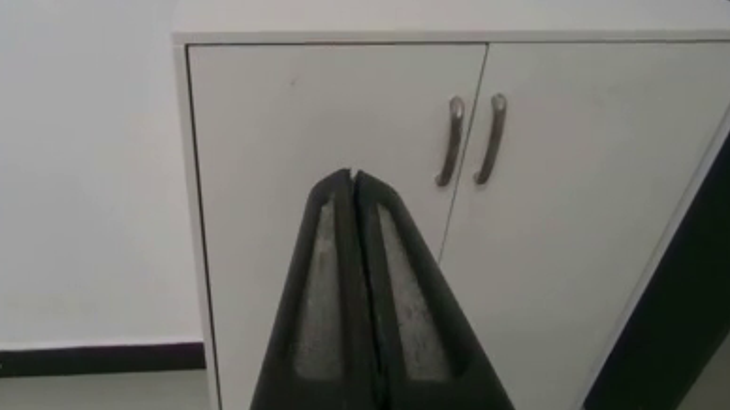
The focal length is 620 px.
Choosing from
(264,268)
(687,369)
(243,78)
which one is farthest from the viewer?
(687,369)

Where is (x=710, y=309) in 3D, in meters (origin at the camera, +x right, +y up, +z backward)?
(0.461, -0.141, -0.878)

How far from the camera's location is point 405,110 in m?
0.562

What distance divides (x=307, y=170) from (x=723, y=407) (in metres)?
0.818

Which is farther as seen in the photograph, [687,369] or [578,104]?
[687,369]

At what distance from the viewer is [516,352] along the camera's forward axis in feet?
2.719

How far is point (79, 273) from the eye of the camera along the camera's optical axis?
99.4cm

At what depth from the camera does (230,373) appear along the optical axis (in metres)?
0.749

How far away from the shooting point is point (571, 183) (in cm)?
65.9

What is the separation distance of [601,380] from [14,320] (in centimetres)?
103.9

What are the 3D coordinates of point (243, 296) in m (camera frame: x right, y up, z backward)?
(-0.133, -0.099, -0.664)

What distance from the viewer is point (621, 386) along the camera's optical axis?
1.075 metres

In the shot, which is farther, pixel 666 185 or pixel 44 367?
pixel 44 367

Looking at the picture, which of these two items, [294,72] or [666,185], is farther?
[666,185]

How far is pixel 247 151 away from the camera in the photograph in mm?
549

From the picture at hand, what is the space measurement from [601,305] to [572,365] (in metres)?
0.118

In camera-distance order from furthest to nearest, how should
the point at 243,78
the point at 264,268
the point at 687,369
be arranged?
the point at 687,369 > the point at 264,268 > the point at 243,78

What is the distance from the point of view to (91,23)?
75.2 cm

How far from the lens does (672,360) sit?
95.0 cm

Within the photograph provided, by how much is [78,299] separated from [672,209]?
2.972 ft

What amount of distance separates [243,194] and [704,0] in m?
0.481

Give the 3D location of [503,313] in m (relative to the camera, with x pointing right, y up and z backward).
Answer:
(0.166, -0.132, -0.773)

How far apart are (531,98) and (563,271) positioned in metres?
0.249
